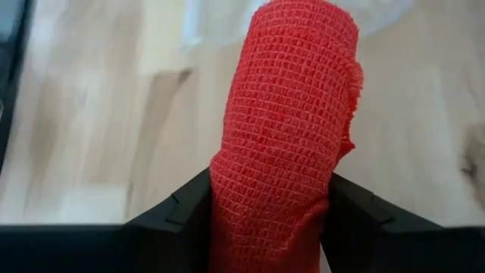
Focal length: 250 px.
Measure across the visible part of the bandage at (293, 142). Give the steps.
Actual size ≈ 4.4 cm
Opposite edges: (223, 124), (343, 156)
Size in the image = √((343 - 223)² + (156 - 124)²) = 124 px
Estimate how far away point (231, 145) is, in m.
0.078
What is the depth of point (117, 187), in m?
0.142
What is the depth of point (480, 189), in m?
0.110
